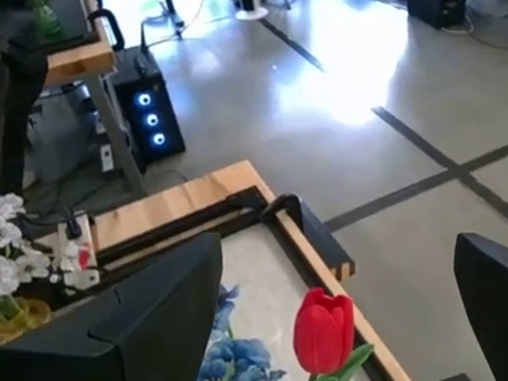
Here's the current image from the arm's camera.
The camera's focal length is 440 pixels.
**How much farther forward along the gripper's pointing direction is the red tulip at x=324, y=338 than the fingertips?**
3.0 in

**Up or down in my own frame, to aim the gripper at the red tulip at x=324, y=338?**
down

